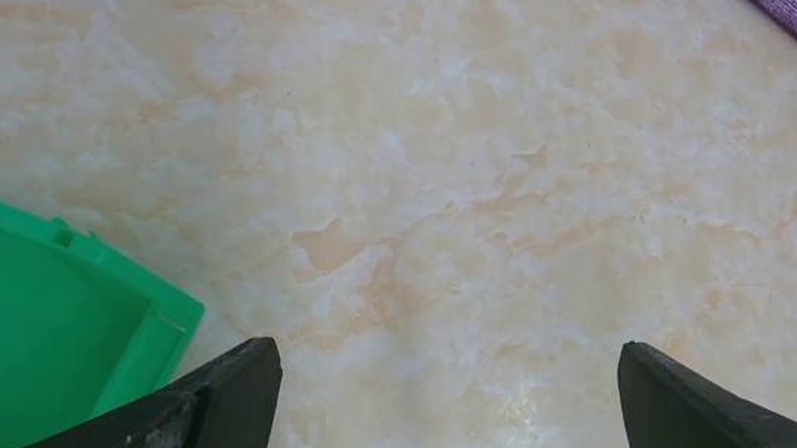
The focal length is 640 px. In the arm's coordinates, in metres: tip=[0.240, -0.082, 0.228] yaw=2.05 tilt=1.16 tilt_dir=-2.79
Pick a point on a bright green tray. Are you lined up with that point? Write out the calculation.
Bright green tray: at (60, 328)
Where the gripper would land, going straight down: (337, 412)
Offset right in the picture: about -0.141 m
Offset up in the picture: about 0.038 m
Picture right, in the arm's axes = (cos(yaw), sin(yaw)) = (cos(2.05), sin(2.05)) = (-0.461, 0.887)
Picture up, in the arm's axes = (-sin(yaw), cos(yaw)) = (-0.887, -0.461)
Move = offset right * picture right + offset up * picture up = -0.141 * (-0.461, 0.887) + 0.038 * (-0.887, -0.461) = (0.031, -0.143) m
New position = tip + move = (0.240, -0.082) + (0.031, -0.143) = (0.271, -0.225) m
Length of the move = sqrt(0.031^2 + (-0.143)^2) = 0.146 m
Lined up (within 0.02 m)? 0.146 >= 0.02, so no
